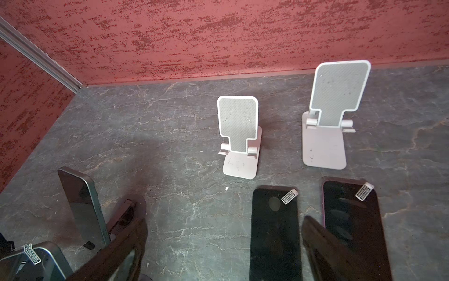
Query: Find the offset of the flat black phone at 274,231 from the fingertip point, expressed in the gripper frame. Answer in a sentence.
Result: To land the fingertips on the flat black phone at 274,231, translate the gripper 3.3 in to the right, 5.8 in down and 3.7 in forward.
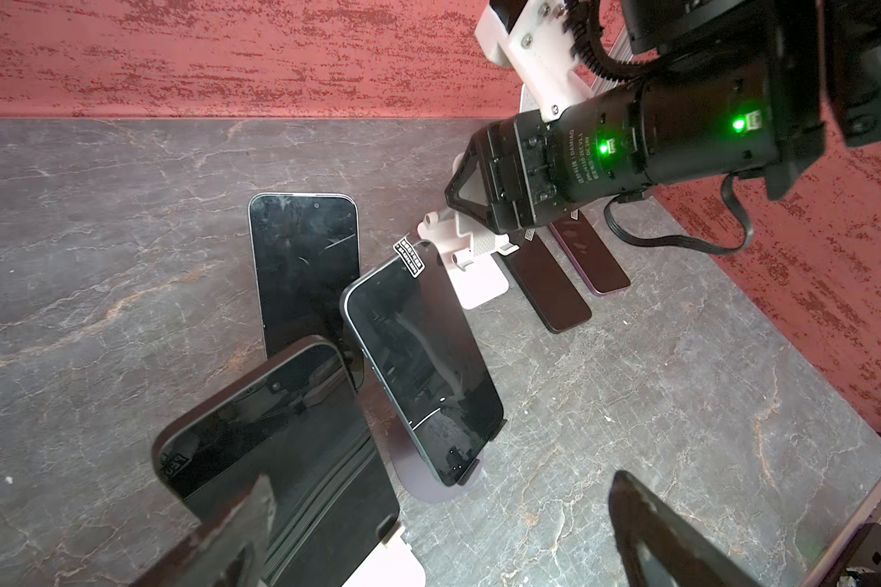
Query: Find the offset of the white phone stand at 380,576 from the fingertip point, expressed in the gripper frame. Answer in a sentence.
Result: To land the fingertips on the white phone stand at 380,576, translate the gripper 1.7 in to the left, 7.4 in down and 2.9 in forward.
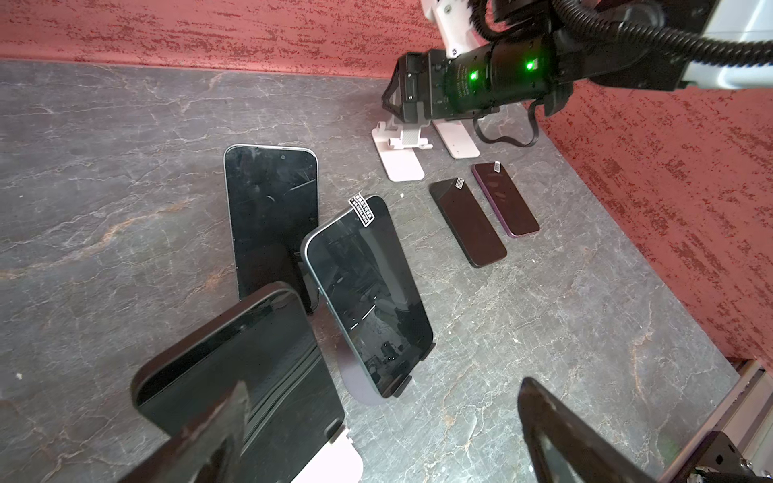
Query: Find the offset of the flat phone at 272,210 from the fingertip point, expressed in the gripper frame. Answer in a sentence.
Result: To land the fingertips on the flat phone at 272,210, translate the gripper 3.6 in to the left, 0.2 in up and 6.1 in forward.
